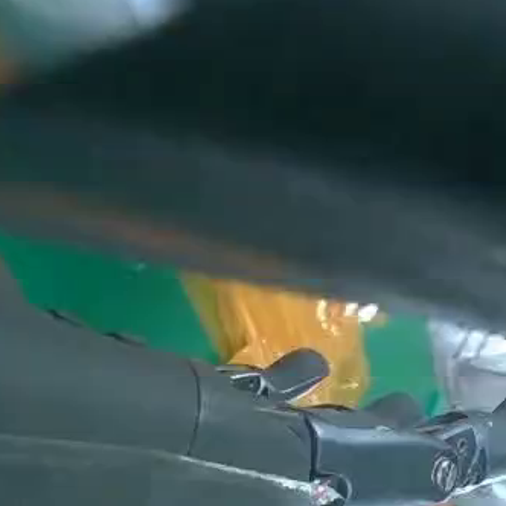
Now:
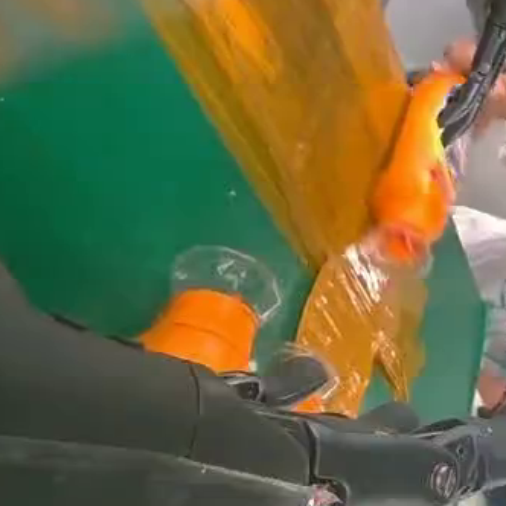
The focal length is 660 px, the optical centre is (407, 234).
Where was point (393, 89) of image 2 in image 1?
hidden
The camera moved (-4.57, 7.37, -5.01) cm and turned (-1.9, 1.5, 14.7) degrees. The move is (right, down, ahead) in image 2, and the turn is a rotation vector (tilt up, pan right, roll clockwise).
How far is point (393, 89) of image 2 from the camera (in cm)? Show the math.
Same point in image 1: hidden, so can't triangulate
Depth ≈ 72.7 cm
